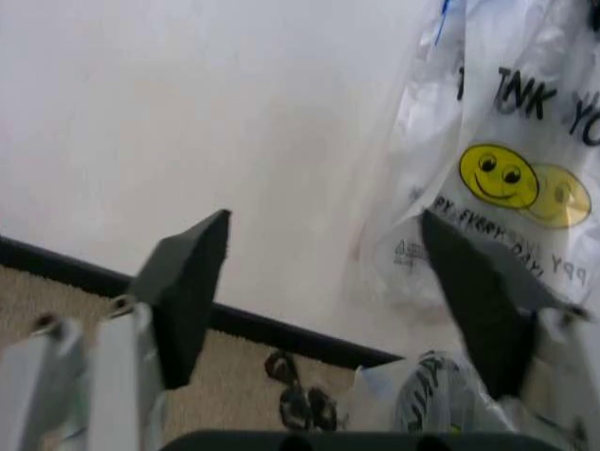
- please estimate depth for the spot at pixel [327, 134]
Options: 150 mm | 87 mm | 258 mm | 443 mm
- 443 mm
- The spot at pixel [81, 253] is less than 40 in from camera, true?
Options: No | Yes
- Yes
